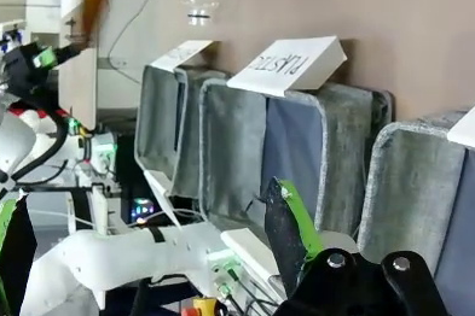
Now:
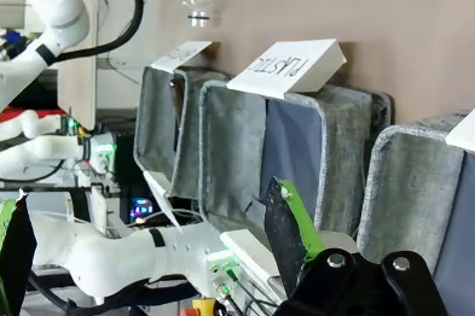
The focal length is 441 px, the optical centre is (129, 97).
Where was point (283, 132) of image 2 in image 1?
[283, 130]
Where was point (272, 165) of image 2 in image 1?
[273, 164]
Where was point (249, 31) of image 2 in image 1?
[249, 30]
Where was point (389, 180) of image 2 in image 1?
[390, 177]
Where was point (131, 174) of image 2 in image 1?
[131, 173]
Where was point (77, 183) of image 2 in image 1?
[78, 183]
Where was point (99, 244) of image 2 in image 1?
[100, 244]
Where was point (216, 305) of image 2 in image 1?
[217, 305]
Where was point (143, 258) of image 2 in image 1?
[143, 258]
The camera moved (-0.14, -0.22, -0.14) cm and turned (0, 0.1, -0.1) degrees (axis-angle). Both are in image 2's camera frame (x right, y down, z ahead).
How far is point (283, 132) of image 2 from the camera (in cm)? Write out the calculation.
Match in image 1: (283, 130)
Lens distortion: too large to triangulate
Depth by eye ≈ 60.0 cm
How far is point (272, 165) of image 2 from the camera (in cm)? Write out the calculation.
Match in image 1: (273, 164)
Lens distortion: too large to triangulate
Depth by eye ≈ 62.6 cm
